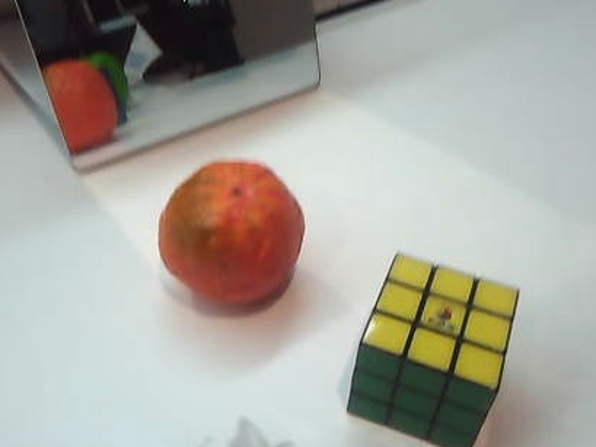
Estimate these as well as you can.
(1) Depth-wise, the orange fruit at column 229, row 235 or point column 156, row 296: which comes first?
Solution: The orange fruit at column 229, row 235 is in front.
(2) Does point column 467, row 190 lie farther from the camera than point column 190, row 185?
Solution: yep
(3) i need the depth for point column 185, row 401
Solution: 312 millimeters, roughly.
